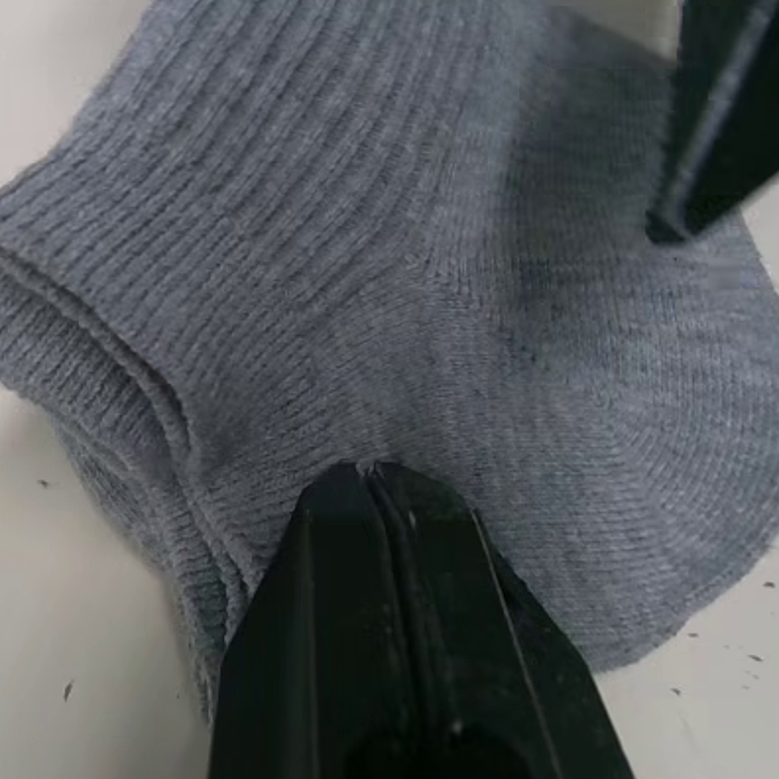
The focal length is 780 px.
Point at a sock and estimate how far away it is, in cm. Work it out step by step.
Location: (331, 229)
Edges: (147, 12), (654, 646)
Size in the image = sqrt((654 - 147)^2 + (646 - 12)^2) = 812 px
Real size ≈ 9.4 cm
Distance from the camera = focal length * real size / size in the image = 780 * 9.4 / 812 = 9.0 cm
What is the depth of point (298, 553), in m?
0.072
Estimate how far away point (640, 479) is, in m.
0.099
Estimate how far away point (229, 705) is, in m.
0.066
